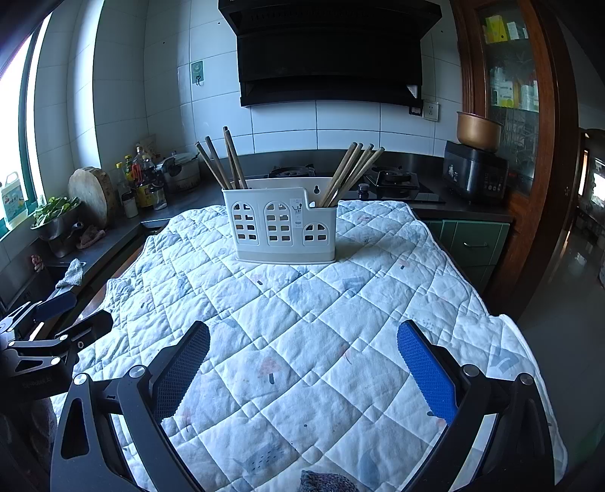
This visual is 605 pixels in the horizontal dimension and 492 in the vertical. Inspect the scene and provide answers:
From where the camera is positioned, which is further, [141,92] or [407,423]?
[141,92]

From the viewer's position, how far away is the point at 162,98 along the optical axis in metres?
0.908

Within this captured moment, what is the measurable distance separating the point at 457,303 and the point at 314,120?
105.1 cm

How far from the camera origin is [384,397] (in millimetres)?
205

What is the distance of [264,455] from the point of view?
6.17 inches

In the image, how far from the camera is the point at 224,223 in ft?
1.956

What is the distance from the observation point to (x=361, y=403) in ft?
0.664

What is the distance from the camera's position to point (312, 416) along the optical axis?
194mm

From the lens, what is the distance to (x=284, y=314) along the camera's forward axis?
31.9 centimetres

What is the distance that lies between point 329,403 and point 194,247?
0.438 m

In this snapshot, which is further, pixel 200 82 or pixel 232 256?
pixel 200 82

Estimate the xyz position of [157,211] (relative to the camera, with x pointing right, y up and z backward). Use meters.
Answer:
(-0.597, 0.193, -0.826)

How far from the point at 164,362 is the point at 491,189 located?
3.525 feet

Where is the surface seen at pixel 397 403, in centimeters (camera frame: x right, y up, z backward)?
(10.2, -15.3, -19.6)

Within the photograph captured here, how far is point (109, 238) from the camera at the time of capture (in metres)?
0.651

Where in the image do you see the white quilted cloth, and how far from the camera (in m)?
[321, 341], 0.278 m

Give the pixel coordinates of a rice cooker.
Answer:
[475,174]
